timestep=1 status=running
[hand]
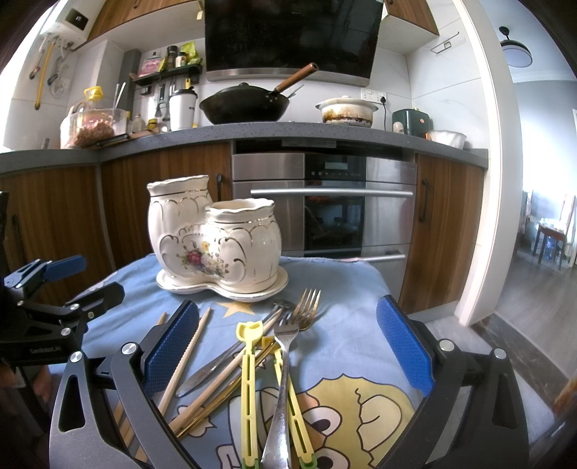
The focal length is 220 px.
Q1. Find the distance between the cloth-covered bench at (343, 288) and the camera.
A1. Approx. 0.286 m

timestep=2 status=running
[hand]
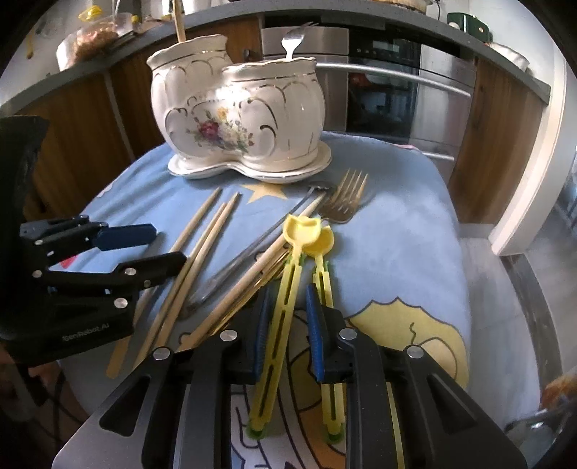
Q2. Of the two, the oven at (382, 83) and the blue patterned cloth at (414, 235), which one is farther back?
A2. The oven

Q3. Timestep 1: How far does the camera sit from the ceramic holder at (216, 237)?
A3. Approx. 0.226 m

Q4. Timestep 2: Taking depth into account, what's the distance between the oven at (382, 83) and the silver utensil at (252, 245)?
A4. Approx. 0.533 m

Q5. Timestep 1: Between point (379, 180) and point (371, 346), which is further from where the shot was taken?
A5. Point (379, 180)

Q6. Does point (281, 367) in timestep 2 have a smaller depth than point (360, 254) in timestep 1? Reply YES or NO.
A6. YES

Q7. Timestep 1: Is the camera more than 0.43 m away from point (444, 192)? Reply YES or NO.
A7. YES

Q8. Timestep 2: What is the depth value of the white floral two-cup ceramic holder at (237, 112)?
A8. Approx. 0.149 m

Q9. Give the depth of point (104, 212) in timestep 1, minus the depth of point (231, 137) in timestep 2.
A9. 0.384 m

